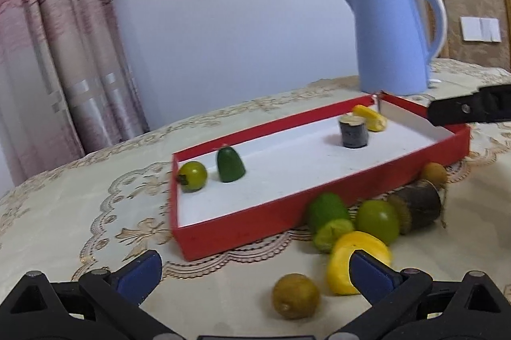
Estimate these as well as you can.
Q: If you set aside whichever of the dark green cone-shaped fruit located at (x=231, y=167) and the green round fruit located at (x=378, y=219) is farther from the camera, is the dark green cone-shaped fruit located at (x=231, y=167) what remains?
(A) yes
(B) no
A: B
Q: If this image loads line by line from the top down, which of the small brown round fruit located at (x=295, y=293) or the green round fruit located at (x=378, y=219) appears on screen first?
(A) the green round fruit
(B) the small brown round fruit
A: A
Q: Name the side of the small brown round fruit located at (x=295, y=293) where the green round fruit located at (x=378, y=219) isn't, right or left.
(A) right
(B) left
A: B
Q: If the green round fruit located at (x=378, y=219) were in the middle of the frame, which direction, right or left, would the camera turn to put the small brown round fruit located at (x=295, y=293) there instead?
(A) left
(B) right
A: A
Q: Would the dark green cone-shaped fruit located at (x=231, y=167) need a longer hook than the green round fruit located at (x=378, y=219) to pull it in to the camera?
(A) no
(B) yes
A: B
